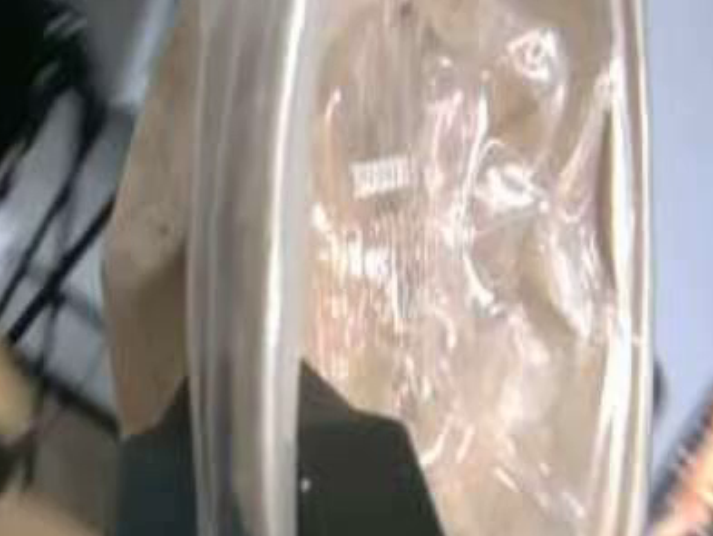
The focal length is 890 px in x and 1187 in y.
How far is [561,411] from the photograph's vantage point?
0.745 ft

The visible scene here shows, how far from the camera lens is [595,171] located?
23.6cm

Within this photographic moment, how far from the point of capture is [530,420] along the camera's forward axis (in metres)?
0.223

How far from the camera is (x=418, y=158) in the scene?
0.696 ft

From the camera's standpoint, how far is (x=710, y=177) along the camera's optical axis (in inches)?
141.94

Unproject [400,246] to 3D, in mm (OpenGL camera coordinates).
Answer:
(9, 3, -210)

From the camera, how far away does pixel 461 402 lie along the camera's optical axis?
0.215m

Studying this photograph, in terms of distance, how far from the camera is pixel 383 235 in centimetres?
20.7

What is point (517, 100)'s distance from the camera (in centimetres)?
22.5

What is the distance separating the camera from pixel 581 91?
0.757ft
